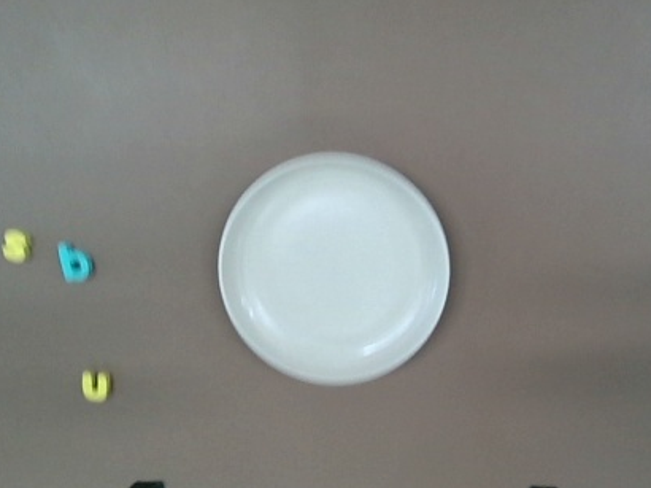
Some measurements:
Operator: From where this photo was taken, how far away is the beige plate at <334, 269>? (Unit: mm)
Robot: 549
Operator: what is distance of the spot at pixel <35, 250> to the camera
(Unit: mm)
Robot: 588
Operator: Tell me the distance from the camera to the spot at pixel <115, 426>. (Unit: mm)
Robot: 606
Operator: Guess how far the spot at pixel <332, 183> is from the lens. (Unit: mm)
Robot: 534
Operator: camera to the spot at pixel <226, 61> distance pls
(Unit: mm)
Robot: 540
Operator: At what distance from the camera does the spot at pixel <583, 374> appear? (Unit: mm)
Robot: 537
Operator: Estimate the real-world distance between the spot at pixel <583, 374> and the beige plate at <334, 269>. (Unit: mm)
Robot: 248
Operator: Report the point-to-point distance between the spot at pixel <632, 85> and the spot at pixel <35, 250>. (Unit: mm)
Robot: 546
